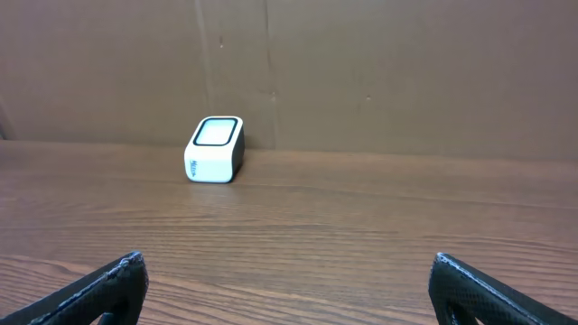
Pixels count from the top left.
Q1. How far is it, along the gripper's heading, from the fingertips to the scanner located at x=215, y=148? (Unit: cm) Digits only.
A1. 40.9

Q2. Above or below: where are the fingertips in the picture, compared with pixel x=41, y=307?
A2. above

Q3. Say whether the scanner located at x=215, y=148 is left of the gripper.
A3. yes

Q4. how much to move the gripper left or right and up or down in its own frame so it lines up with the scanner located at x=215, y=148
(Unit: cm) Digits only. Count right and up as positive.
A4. [-12.9, -12.3]

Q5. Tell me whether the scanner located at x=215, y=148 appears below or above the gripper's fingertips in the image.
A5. above

